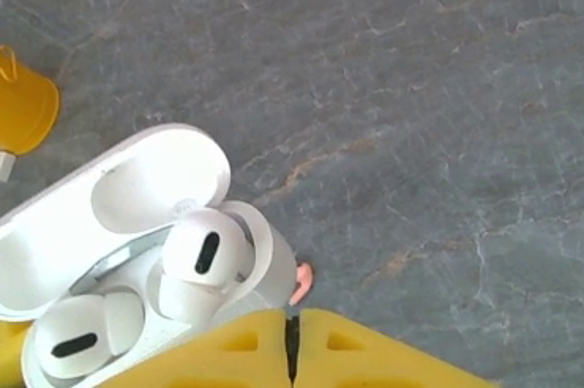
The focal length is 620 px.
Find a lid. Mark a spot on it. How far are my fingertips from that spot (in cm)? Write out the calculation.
Where the fingertips would meet: at (299, 340), depth ≈ 9.3 cm
Lid: at (166, 172), depth ≈ 12.7 cm
Forward = object depth - fingertip depth = 12.7 - 9.3 = 3.4 cm
Right of the fingertips ≈ -2.7 cm
Down from the fingertips ≈ -2.2 cm
Distance = √(forward² + right² + down²) = √(3.4² + (-2.7)² + (-2.2)²) = 4.9 cm
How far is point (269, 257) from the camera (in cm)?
12.6
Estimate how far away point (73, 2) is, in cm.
72.5
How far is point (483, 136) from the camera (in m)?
0.460
